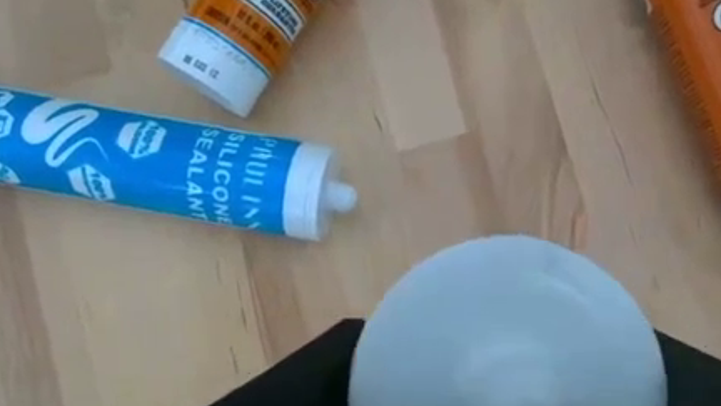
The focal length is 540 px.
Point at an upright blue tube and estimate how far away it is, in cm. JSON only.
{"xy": [508, 385], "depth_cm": 7.5}
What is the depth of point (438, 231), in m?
0.298
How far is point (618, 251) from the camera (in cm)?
30.3
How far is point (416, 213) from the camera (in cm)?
29.8
